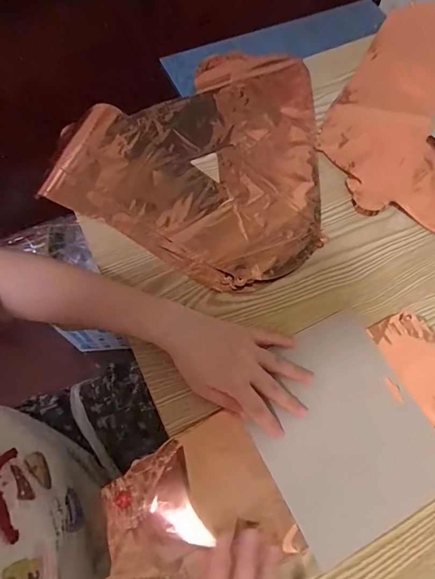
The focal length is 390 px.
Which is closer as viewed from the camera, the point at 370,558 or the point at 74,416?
the point at 370,558

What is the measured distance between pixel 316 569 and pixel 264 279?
0.912 feet

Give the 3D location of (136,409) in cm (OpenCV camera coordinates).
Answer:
(-9.9, 14.7, 47.9)

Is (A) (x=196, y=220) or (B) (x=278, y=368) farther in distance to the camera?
(A) (x=196, y=220)

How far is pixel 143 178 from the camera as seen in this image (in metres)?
0.498

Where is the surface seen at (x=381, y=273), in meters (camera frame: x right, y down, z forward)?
(0.192, -0.019, 0.460)

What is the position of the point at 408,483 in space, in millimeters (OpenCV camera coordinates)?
(178, 181, 367)

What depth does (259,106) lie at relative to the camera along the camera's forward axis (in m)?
0.562

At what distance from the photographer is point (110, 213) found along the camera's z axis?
479 millimetres

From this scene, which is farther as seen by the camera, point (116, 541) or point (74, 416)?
point (74, 416)

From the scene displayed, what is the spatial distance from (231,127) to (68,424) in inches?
17.72

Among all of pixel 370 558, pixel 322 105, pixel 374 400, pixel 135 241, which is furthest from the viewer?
pixel 322 105

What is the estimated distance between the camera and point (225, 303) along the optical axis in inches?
17.25

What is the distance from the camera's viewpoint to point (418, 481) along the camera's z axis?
0.367m

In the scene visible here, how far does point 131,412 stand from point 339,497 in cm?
25.3

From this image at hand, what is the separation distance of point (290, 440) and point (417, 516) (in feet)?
0.418

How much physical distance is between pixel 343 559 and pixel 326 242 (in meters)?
0.319

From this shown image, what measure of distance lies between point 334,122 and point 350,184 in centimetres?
11.0

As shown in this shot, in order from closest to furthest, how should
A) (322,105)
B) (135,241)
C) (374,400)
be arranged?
(374,400)
(135,241)
(322,105)

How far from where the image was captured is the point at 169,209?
18.84 inches

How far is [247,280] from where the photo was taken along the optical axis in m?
0.443

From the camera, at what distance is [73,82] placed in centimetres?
100.6

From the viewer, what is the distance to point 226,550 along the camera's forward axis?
0.324m
